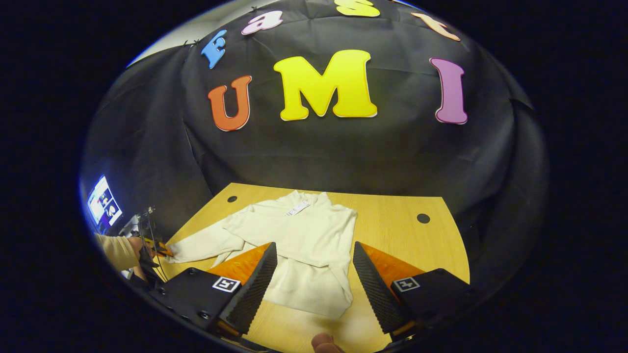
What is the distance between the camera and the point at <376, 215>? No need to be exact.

Approximately 54 cm.

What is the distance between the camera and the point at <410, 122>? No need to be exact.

Approximately 46 cm.

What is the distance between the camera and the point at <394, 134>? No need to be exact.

Approximately 50 cm.

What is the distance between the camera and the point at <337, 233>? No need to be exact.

Approximately 48 cm.

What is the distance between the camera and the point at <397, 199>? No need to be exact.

Approximately 62 cm.

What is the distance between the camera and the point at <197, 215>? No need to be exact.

Approximately 62 cm.

